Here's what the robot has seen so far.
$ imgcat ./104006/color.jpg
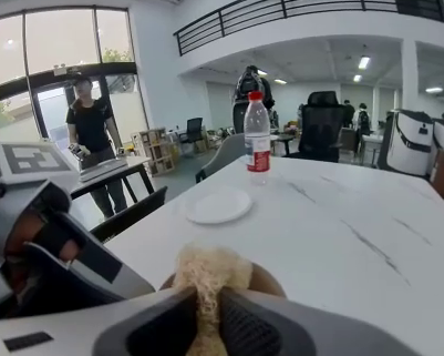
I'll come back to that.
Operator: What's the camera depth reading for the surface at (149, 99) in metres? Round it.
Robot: Approximately 3.8 m.
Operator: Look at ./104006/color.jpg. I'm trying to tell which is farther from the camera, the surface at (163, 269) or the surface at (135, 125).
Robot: The surface at (135, 125).
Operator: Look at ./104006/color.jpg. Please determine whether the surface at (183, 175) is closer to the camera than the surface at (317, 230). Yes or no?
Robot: No.
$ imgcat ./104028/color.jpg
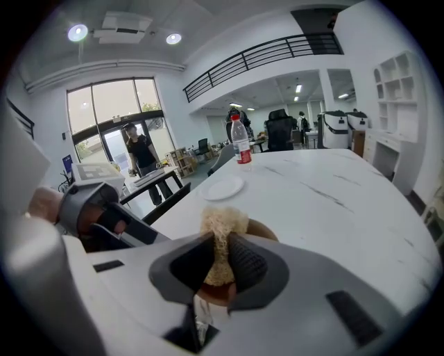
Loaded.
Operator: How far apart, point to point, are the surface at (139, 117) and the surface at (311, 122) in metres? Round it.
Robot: Approximately 8.7 m.
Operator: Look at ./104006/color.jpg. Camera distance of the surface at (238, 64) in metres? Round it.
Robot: Approximately 4.4 m.
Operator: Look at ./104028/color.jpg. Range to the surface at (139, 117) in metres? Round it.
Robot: Approximately 2.8 m.
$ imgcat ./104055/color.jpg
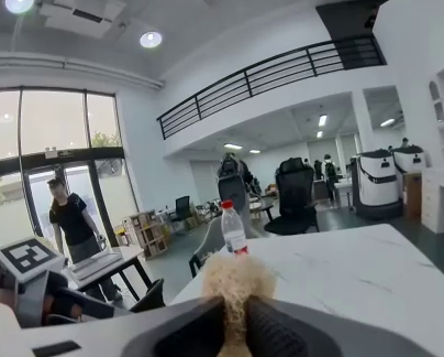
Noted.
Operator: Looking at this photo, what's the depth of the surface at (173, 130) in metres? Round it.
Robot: Approximately 5.0 m.
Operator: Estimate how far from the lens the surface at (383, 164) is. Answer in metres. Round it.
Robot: Approximately 1.8 m.
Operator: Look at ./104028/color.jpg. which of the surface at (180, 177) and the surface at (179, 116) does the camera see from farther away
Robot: The surface at (179, 116).
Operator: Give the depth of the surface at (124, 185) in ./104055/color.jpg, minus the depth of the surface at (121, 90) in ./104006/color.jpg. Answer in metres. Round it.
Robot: 0.6 m.
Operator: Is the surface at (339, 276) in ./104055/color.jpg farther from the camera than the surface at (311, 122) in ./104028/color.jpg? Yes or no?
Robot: No.
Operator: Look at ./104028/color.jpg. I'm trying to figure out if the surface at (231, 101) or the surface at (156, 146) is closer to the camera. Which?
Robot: The surface at (156, 146).
